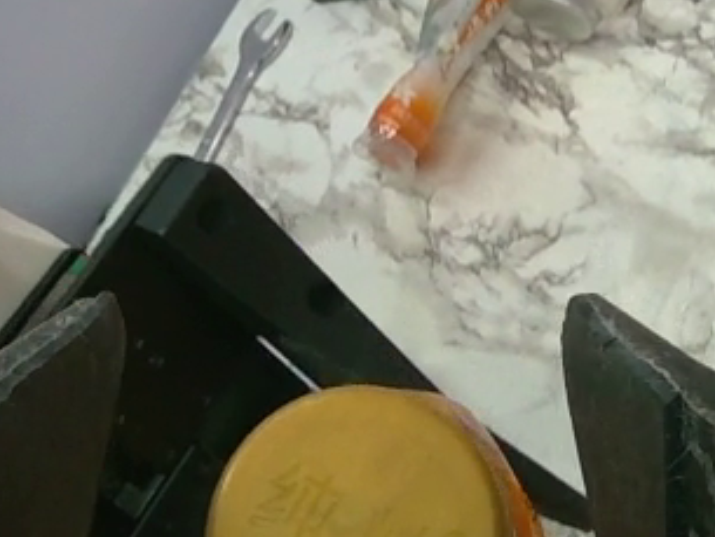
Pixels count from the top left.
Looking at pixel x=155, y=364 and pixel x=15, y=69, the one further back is pixel x=15, y=69.
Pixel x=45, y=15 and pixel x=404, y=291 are 0.388 m apart.
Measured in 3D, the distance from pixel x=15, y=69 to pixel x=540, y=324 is 0.475 m.
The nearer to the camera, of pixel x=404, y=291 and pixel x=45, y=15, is pixel x=404, y=291.
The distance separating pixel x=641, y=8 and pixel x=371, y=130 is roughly 0.170 m.
